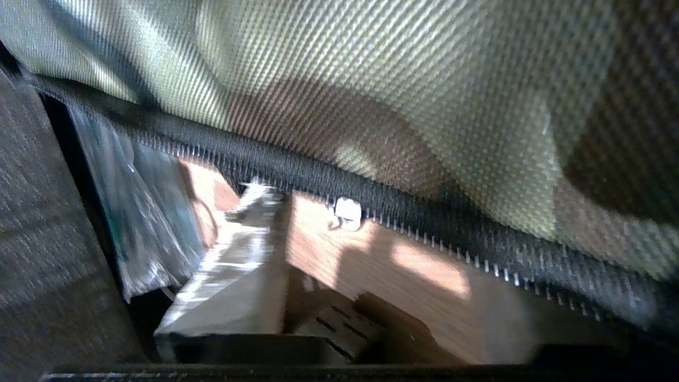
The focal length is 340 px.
What's nearer the camera in this picture, the surface at [464, 348] or the surface at [22, 333]? Answer in a sentence. The surface at [464, 348] is closer.
The surface at [87, 259]: how much farther than the surface at [443, 287]? Tell me briefly. Roughly 24.9 centimeters farther from the camera.
Please determine how far apart the surface at [432, 359] and the surface at [443, 287] are. Tell me briefly. ~8.7 centimeters
Tell me the distance from the viewpoint to the surface at [105, 261]. Answer in a sentence. The camera is 54.1 centimeters from the surface at [105, 261].
